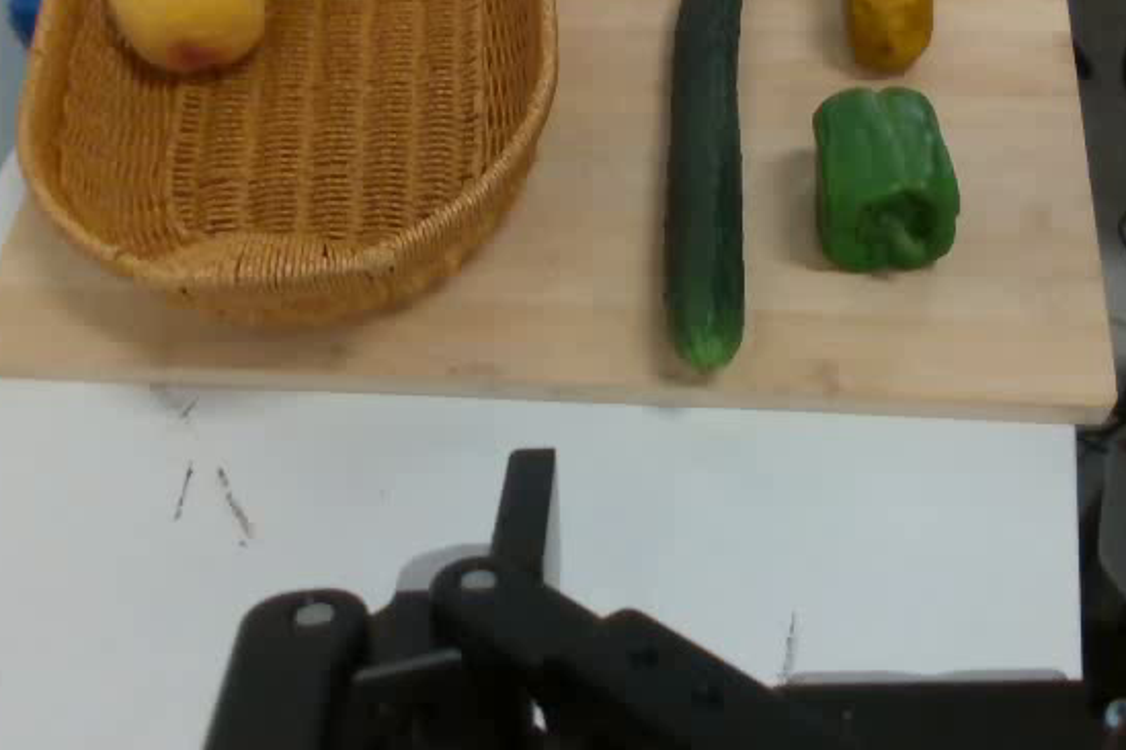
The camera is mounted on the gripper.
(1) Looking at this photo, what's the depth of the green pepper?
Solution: About 0.574 m.
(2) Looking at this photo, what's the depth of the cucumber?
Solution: About 0.618 m.
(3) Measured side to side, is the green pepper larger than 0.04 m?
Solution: yes
